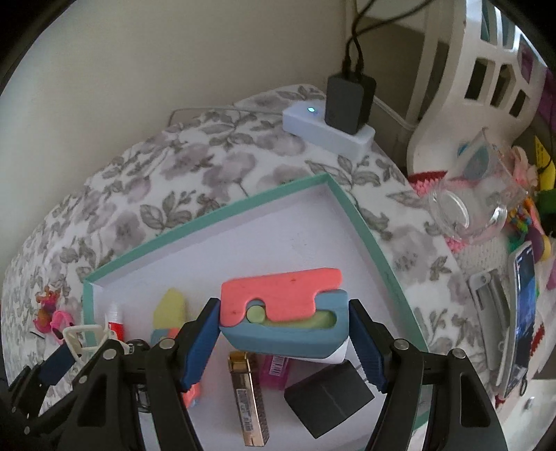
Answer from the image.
[request] Compare the surface at (219, 108) with the surface at (317, 331): which one is closer to the camera? Tell me briefly.
[reply] The surface at (317, 331).
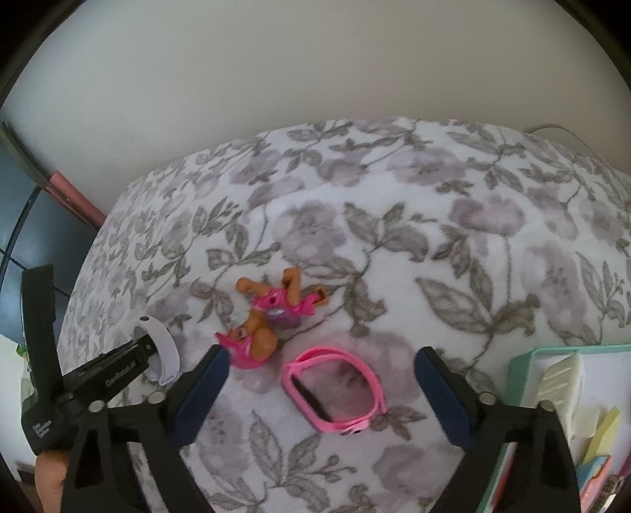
[request] Compare the surface at (437, 321) with the surface at (162, 150): which one is closer to the camera? Tell me briefly.
[reply] The surface at (437, 321).
